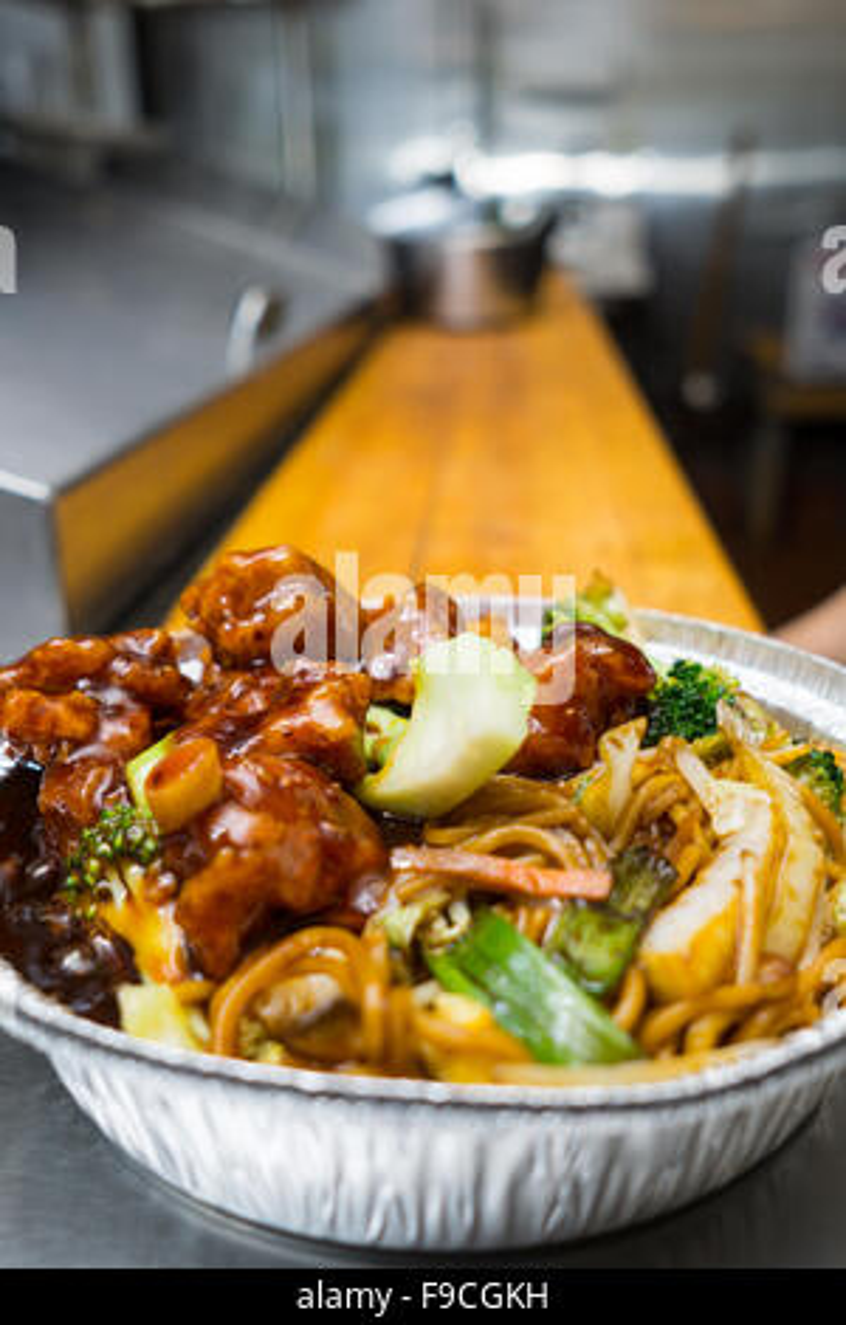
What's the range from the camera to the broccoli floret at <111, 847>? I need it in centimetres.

about 43.7 centimetres

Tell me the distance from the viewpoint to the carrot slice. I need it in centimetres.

about 43.0 centimetres

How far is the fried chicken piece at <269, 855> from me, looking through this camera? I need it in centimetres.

about 41.9 centimetres

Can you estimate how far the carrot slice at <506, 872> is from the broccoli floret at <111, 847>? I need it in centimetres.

about 9.2 centimetres

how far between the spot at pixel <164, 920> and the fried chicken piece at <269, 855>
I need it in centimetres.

about 3.1 centimetres

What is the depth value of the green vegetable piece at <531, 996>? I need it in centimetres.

about 40.3 centimetres

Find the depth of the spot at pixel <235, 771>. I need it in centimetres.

about 43.1 centimetres

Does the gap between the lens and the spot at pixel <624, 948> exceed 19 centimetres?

yes

